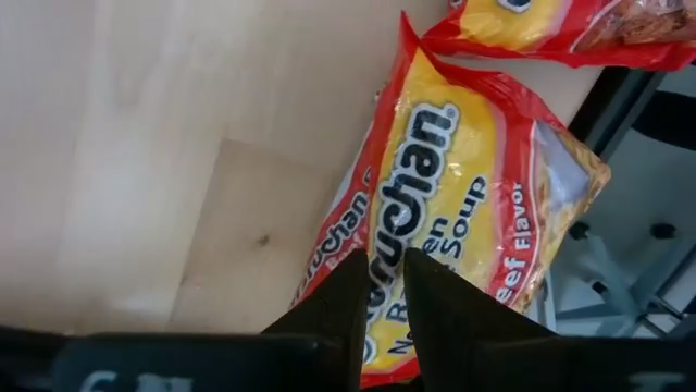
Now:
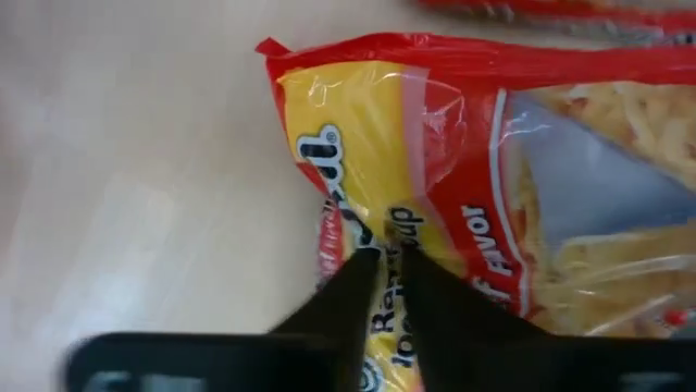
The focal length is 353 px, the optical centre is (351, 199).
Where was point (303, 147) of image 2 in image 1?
moved
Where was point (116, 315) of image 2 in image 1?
[234, 56]
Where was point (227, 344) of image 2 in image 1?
on the gripper
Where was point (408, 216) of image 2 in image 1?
moved
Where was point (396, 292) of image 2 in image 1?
moved
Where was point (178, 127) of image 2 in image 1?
out of view
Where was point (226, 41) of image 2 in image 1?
out of view
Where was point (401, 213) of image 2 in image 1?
moved
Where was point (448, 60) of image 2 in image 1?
moved
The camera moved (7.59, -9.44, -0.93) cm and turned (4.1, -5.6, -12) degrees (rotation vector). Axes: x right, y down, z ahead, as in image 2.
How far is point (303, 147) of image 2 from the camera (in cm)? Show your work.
In image 1: it moved, so can't triangulate
Depth ≈ 8.4 cm
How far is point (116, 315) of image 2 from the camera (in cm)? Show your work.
In image 1: (234, 56)
Lens distortion: small
Corrected for the turn = (234, 56) rotated by (-4.1, 5.6, 12) degrees = (301, 71)
Parallax in y = 71 − 315 = -244 px
Pixels from centre = 71 − 199 = -128 px
Depth = (focal length × move down − pixels from centre × move ahead) / parallax = (353 × (-9.44) − (-128) × (-0.93)) / (-244) = (-3332.32 − 119.04) / (-244) = -3451.36 / (-244) = 14.1 cm
